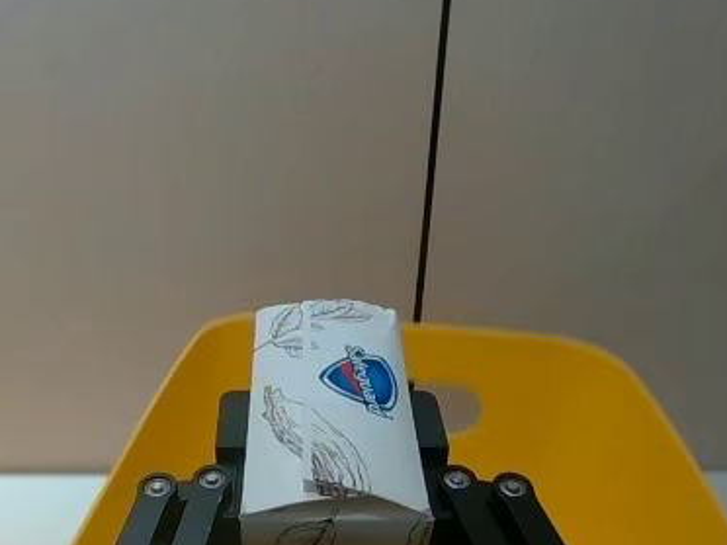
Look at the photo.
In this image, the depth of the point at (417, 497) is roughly 14.5 cm.
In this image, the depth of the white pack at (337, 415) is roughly 15.2 cm.
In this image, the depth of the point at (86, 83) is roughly 35.6 cm.
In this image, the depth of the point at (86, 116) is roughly 36.2 cm.
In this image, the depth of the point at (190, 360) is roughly 34.6 cm.
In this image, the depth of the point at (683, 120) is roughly 40.2 cm.
